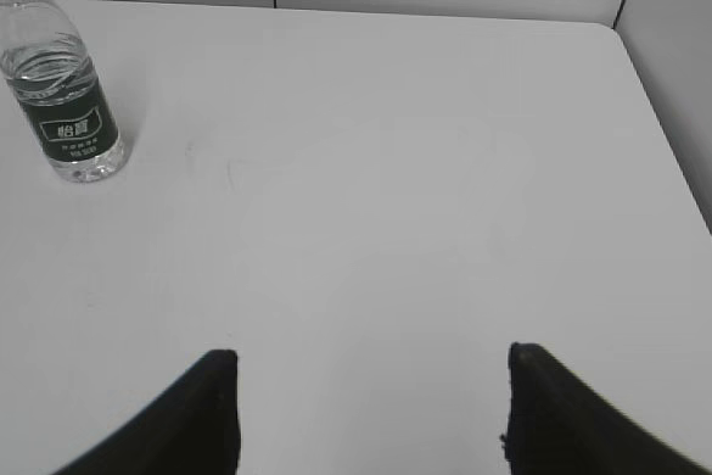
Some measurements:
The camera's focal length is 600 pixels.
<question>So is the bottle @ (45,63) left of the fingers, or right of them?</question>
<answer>left</answer>
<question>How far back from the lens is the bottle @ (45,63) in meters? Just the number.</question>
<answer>0.408</answer>
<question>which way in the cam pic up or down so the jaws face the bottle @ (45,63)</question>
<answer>up</answer>
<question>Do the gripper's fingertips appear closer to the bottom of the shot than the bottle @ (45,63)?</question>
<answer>yes</answer>
